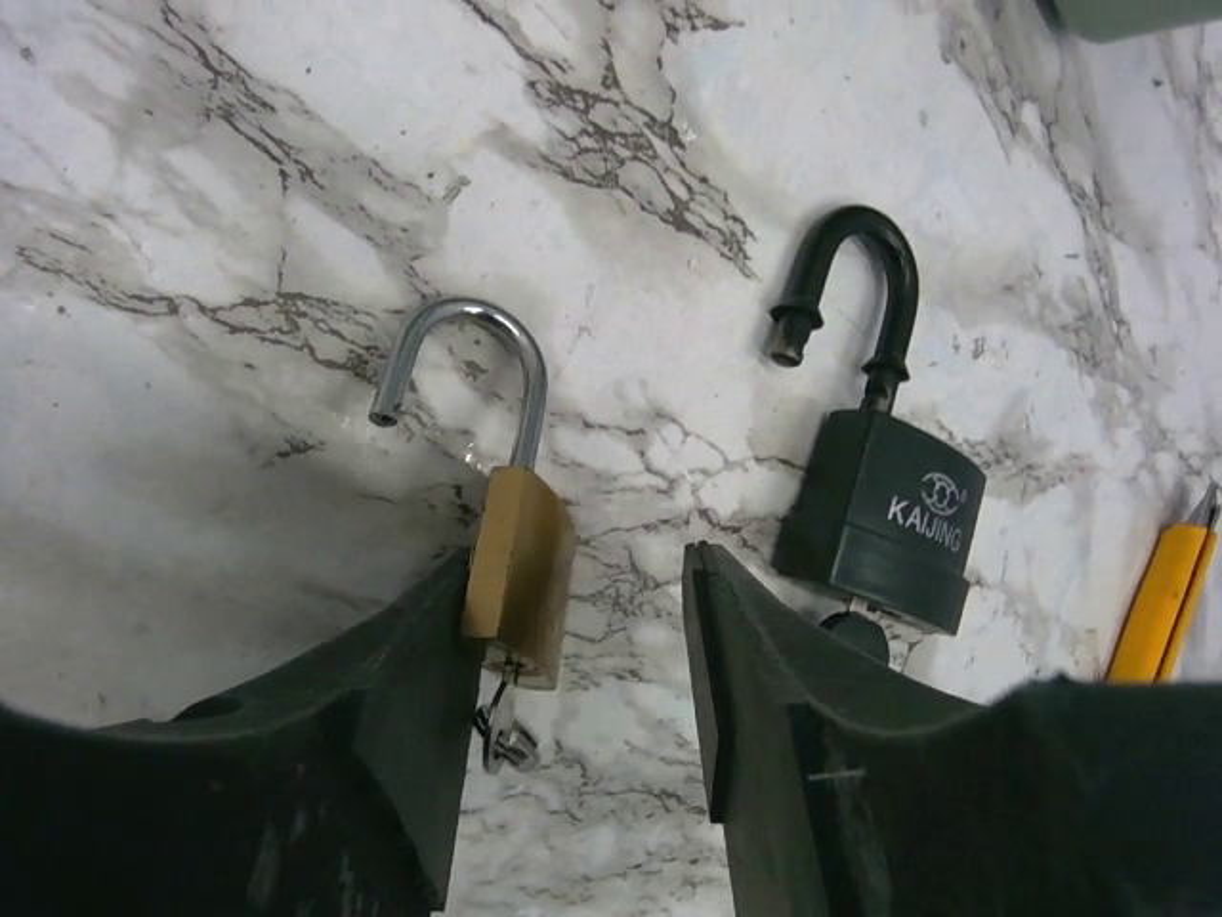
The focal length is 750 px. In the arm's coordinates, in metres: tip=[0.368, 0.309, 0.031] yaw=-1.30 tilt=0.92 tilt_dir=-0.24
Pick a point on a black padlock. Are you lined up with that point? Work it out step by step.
Black padlock: at (883, 516)
Where the gripper would land if lowered straight down: (576, 557)
Gap right in the picture ≈ 0.083 m
Gap up in the picture ≈ 0.001 m
Picture right, in the arm's axes = (cos(yaw), sin(yaw)) = (cos(-1.30), sin(-1.30)) = (0.267, -0.964)
Picture up, in the arm's axes = (-sin(yaw), cos(yaw)) = (0.964, 0.267)
Move = gap right · picture right + gap up · picture up = 0.083 · (0.267, -0.964) + 0.001 · (0.964, 0.267) = (0.023, -0.080) m
Target = tip + move = (0.368, 0.309) + (0.023, -0.080) = (0.391, 0.229) m
Length of the move = √(0.023² + (-0.080)²) = 0.083 m
Lined up (within 0.02 m)? 0.083 ≥ 0.02, so no
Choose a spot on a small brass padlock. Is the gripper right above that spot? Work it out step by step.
Small brass padlock: at (520, 570)
Where the gripper would land if lowered straight down: (576, 557)
Gap right in the picture ≈ -0.022 m
Gap up in the picture ≈ 0.004 m
Picture right, in the arm's axes = (cos(yaw), sin(yaw)) = (cos(-1.30), sin(-1.30)) = (0.267, -0.964)
Picture up, in the arm's axes = (-sin(yaw), cos(yaw)) = (0.964, 0.267)
Move = gap right · picture right + gap up · picture up = -0.022 · (0.267, -0.964) + 0.004 · (0.964, 0.267) = (-0.002, 0.022) m
Target = tip + move = (0.368, 0.309) + (-0.002, 0.022) = (0.366, 0.331) m
Length of the move = √((-0.002)² + 0.022²) = 0.022 m
Lined up (within 0.02 m)? 0.022 ≥ 0.02, so no
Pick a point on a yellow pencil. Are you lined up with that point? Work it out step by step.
Yellow pencil: at (1169, 597)
Where the gripper would land if lowered straight down: (576, 557)
Gap right in the picture ≈ 0.301 m
Gap up in the picture ≈ -0.061 m
Picture right, in the arm's axes = (cos(yaw), sin(yaw)) = (cos(-1.30), sin(-1.30)) = (0.267, -0.964)
Picture up, in the arm's axes = (-sin(yaw), cos(yaw)) = (0.964, 0.267)
Move = gap right · picture right + gap up · picture up = 0.301 · (0.267, -0.964) + (-0.061) · (0.964, 0.267) = (0.022, -0.306) m
Target = tip + move = (0.368, 0.309) + (0.022, -0.306) = (0.390, 0.003) m
Length of the move = √(0.022² + (-0.306)²) = 0.307 m
Lined up (within 0.02 m)? 0.307 ≥ 0.02, so no
